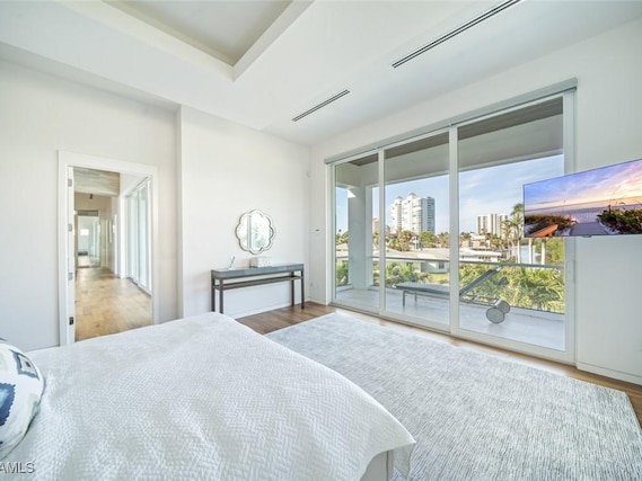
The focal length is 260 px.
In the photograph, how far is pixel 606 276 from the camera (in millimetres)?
2411

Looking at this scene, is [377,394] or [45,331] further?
[45,331]

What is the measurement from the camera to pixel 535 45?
8.46ft

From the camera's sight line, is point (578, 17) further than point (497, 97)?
No

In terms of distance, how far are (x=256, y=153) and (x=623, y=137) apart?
14.2ft

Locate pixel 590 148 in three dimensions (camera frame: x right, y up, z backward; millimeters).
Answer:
(2500, 860, -2479)

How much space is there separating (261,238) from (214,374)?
341 cm

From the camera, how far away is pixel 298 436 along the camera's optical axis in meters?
0.90

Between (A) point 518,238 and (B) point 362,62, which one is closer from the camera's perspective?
(B) point 362,62

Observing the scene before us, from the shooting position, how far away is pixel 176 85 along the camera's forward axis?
287 cm

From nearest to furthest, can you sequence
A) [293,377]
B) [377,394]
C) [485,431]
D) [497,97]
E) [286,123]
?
1. [293,377]
2. [485,431]
3. [377,394]
4. [497,97]
5. [286,123]

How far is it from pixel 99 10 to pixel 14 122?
5.44 ft

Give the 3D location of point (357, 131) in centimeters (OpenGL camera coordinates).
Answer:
(61, 186, -446)

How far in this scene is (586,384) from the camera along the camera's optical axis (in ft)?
7.30

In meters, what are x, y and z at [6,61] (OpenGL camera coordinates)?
(-3.22, 1.83, -2.63)

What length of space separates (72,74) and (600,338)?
598 centimetres

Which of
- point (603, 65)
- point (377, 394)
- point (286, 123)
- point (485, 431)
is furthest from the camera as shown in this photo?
point (286, 123)

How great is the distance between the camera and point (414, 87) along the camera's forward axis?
326 cm

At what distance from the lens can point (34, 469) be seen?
707 mm

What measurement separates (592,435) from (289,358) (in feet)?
6.45

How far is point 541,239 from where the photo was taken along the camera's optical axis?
2902 mm

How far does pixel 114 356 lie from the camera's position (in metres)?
1.38

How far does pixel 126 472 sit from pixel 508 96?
4091 mm
